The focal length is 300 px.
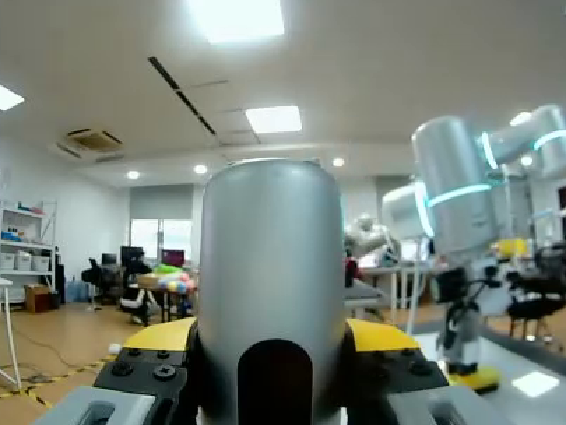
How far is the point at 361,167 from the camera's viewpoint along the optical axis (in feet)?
16.147

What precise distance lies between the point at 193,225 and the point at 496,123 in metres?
5.299

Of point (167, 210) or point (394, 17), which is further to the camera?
point (167, 210)

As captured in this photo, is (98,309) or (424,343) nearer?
(424,343)

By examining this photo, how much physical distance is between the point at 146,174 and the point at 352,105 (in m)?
3.700

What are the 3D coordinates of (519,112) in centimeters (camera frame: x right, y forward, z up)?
(321.1, 288.6, 128.4)

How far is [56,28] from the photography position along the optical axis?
145.8cm

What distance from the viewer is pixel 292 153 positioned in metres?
4.373

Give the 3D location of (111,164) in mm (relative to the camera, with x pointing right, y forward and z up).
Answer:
(-2876, 4319, 774)

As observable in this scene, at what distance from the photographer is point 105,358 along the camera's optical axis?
2.071 meters

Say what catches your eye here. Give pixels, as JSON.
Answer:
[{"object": "probe", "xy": [273, 270]}]

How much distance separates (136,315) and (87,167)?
8.954 ft

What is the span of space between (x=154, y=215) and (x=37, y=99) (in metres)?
3.356

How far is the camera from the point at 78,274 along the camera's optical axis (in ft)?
14.199

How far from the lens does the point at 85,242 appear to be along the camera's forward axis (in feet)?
14.932

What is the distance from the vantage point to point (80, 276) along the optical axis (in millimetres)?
4372

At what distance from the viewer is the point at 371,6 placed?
65.96 inches

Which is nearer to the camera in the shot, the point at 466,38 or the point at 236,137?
the point at 466,38
